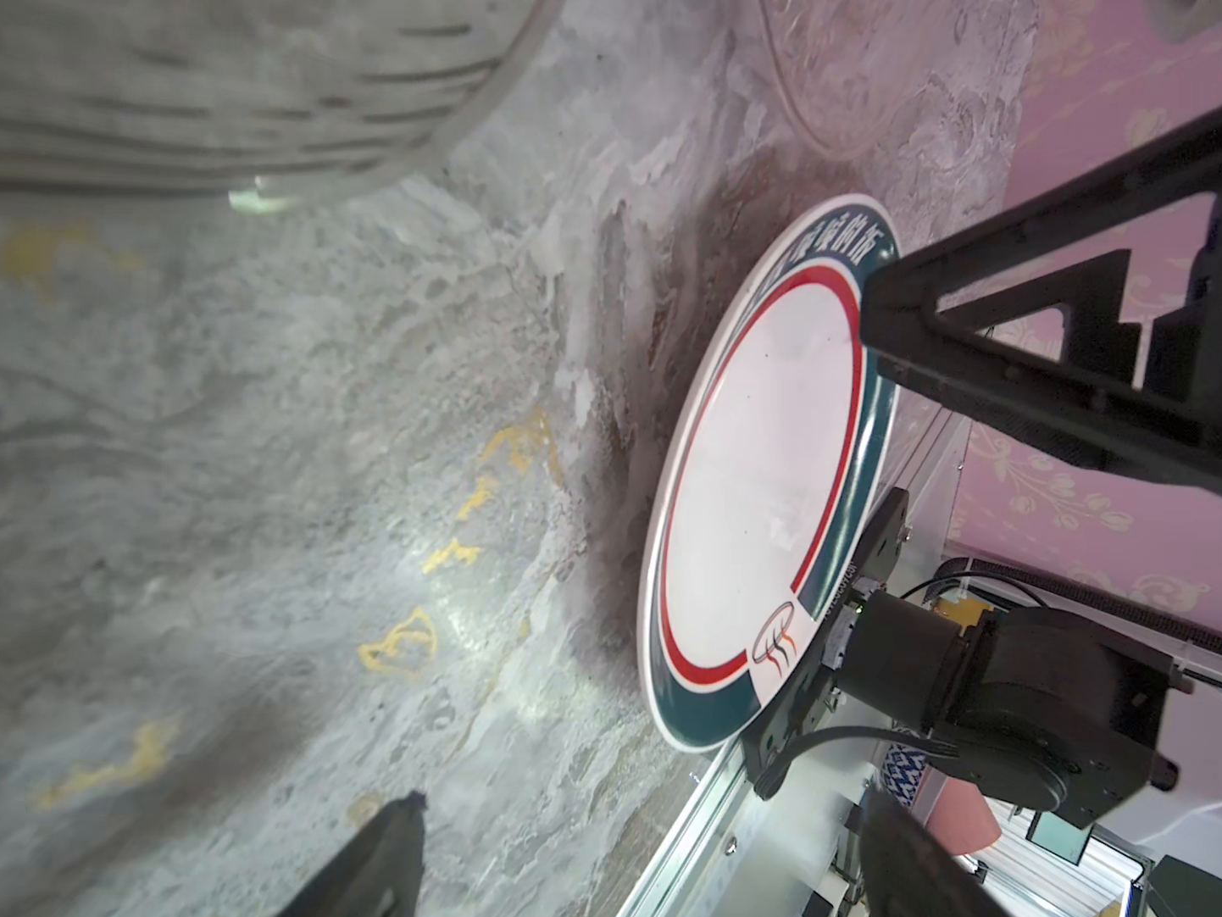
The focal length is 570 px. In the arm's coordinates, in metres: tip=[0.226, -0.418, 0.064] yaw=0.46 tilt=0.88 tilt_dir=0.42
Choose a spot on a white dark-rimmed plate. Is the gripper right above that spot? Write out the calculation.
White dark-rimmed plate: at (763, 499)
Spot straight below the gripper: (449, 672)
Error right in the picture ~ 0.135 m
Error up in the picture ~ -0.016 m, ignoring height (the point only appears above the landing spot because of the viewpoint)
Picture right, in the arm's axes = (cos(yaw), sin(yaw)) = (cos(0.46), sin(0.46)) = (0.896, 0.444)
Picture up, in the arm's axes = (-sin(yaw), cos(yaw)) = (-0.444, 0.896)
Move = error right * picture right + error up * picture up = 0.135 * (0.896, 0.444) + (-0.016) * (-0.444, 0.896) = (0.128, 0.046) m
New position = tip + move = (0.226, -0.418) + (0.128, 0.046) = (0.354, -0.372) m
Length of the move = sqrt(0.128**2 + 0.046**2) = 0.136 m
Lined up (within 0.02 m)? 0.136 >= 0.02, so no
